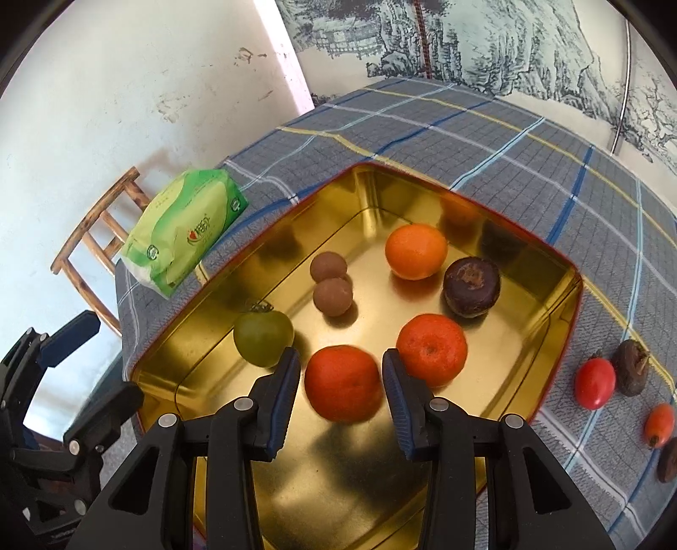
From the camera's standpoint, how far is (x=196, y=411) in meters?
0.16

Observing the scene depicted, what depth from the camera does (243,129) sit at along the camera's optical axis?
794 millimetres

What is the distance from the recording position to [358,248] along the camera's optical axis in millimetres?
202

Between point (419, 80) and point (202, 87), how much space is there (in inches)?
27.03

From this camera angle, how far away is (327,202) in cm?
18.3

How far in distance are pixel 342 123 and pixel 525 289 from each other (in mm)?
343

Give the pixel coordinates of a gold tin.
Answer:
[566, 296]

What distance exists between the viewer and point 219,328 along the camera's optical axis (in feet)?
0.57

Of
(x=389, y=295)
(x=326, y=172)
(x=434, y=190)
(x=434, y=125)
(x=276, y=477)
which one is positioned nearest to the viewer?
(x=276, y=477)

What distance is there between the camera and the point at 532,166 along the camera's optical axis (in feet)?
0.71

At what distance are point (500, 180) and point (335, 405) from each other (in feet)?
0.83

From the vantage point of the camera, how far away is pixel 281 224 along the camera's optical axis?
6.51 inches

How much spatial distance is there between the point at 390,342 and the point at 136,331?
253 mm

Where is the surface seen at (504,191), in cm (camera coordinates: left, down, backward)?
(-16.0, -9.2, -20.4)

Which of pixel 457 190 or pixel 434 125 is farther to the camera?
pixel 434 125

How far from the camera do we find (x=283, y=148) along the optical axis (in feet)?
1.10

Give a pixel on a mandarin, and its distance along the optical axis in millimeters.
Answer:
(341, 382), 110 millimeters

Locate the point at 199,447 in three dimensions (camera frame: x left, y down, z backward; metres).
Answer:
(0.044, 0.051, -0.062)

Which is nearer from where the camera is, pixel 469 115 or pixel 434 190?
pixel 434 190
